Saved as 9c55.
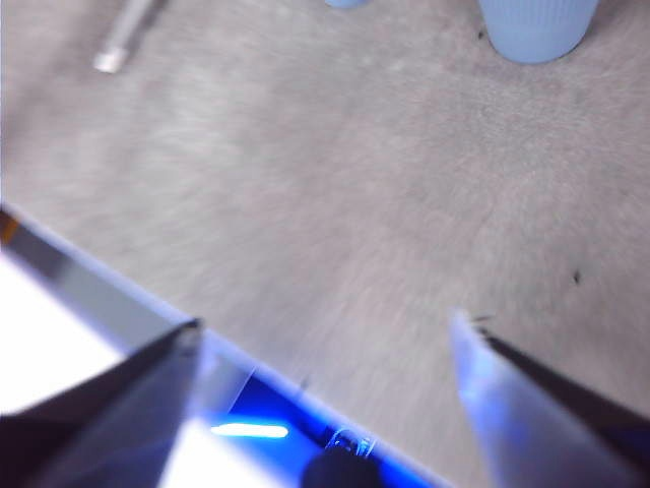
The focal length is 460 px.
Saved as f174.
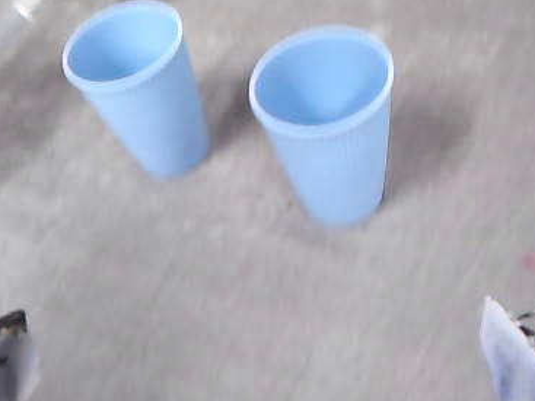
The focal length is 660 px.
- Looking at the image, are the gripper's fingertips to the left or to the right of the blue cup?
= right
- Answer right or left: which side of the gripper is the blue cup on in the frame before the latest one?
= right
